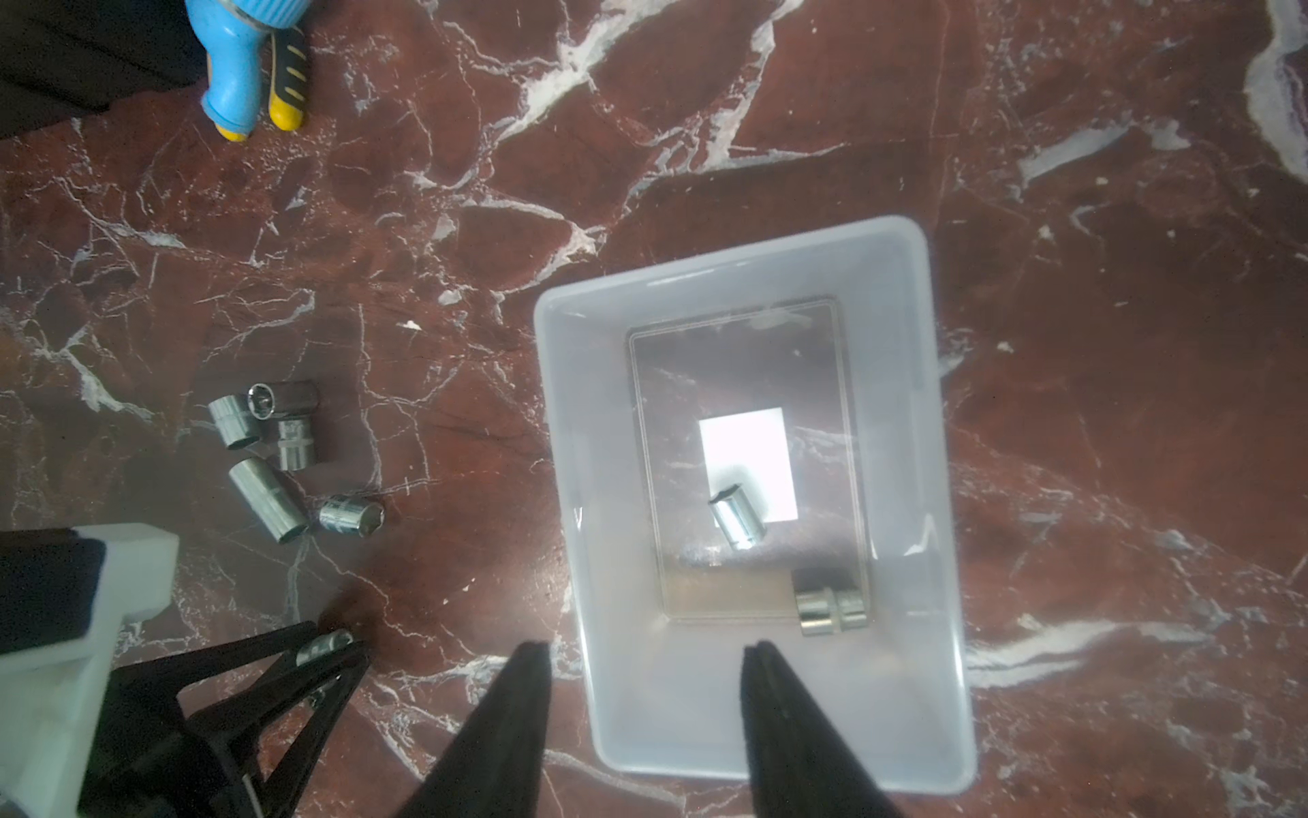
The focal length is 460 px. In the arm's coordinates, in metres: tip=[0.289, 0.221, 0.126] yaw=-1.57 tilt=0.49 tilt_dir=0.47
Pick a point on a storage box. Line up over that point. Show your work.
Storage box: pixel (933, 425)
Spot straight below the gripper: (705, 516)
Gap right in the image: about 0.066 m
Gap up in the image: about 0.045 m
Image right, in the arm's axes = (cos(yaw), sin(yaw)) = (cos(-1.57), sin(-1.57)) = (0.001, -1.000)
Image up, in the arm's axes = (-sin(yaw), cos(yaw)) = (1.000, 0.001)
Move = gap right * image right + gap up * image up = 0.066 * (0.001, -1.000) + 0.045 * (1.000, 0.001) = (0.045, -0.066) m
New position = tip + move = (0.289, 0.221) + (0.045, -0.066) = (0.334, 0.155) m
Distance to move = sqrt(0.045^2 + (-0.066)^2) = 0.080 m
Lined up already (within 0.02 m)? 0.080 >= 0.02, so no
